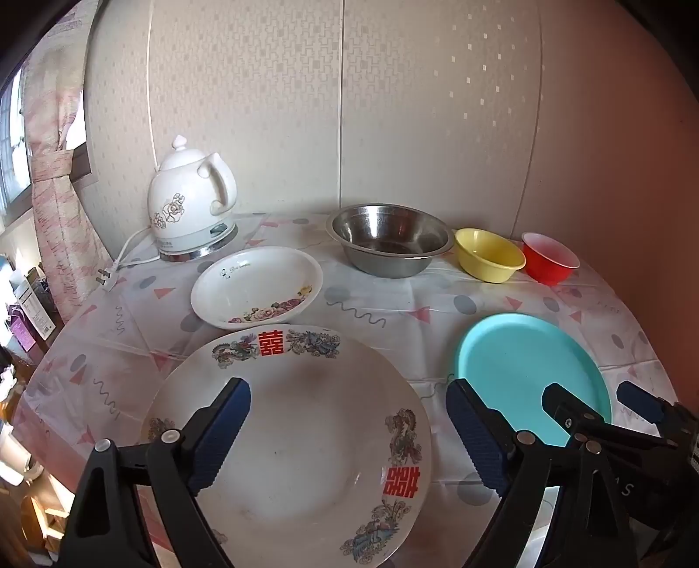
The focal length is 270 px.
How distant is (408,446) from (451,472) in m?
0.050

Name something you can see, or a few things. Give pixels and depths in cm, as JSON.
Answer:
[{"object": "white kettle", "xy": [190, 203], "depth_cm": 32.0}, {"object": "smaller flower plate", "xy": [257, 286], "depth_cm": 31.1}, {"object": "table", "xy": [393, 306], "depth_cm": 29.1}, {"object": "big white plate", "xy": [288, 441], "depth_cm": 17.0}]

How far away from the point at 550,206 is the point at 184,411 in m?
0.720

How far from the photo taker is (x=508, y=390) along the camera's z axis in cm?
20.3

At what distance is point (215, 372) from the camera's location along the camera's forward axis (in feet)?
0.606

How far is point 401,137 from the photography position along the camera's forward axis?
399mm

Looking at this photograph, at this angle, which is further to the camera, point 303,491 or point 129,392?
point 129,392

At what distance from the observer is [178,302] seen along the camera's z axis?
11.25 inches

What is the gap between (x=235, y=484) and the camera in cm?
13.8

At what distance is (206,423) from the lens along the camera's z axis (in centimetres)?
7.4

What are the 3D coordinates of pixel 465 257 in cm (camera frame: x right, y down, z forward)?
(16.1, -6.4, 33.7)

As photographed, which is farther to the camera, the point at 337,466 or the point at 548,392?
the point at 337,466

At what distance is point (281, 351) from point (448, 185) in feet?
1.442

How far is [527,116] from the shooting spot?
33.3 cm

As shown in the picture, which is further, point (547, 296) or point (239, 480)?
point (547, 296)

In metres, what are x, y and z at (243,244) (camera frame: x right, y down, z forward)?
(-0.166, -0.095, 0.396)

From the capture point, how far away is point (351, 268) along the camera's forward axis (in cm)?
34.8

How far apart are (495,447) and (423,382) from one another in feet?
0.500
